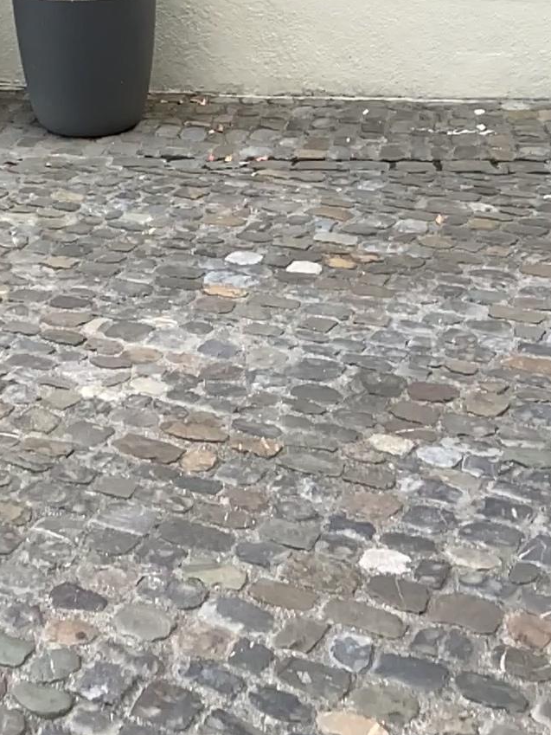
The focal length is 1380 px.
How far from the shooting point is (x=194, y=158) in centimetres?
480

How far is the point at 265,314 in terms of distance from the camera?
358 cm

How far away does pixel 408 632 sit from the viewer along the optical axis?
2396mm

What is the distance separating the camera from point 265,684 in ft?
7.43

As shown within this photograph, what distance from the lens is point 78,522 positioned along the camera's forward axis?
2.69 metres

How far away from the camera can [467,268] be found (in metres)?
3.88

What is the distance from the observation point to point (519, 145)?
4.99 meters

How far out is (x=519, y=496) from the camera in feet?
9.18

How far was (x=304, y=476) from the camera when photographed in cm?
286
